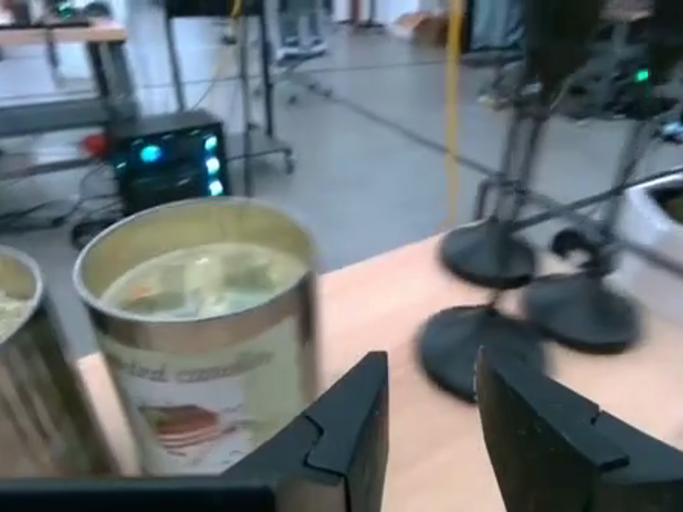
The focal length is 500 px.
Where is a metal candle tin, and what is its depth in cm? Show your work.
Location: (207, 372)
Edge pixels: (110, 368), (314, 294)
Apparent size = √((314 - 110)² + (368 - 294)²) = 217 px
True size ≈ 6.5 cm
Depth = focal length × true size / apparent size = 500 × 6.5 / 217 = 15.0 cm
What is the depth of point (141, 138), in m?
2.031
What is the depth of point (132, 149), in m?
2.030
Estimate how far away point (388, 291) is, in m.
0.300
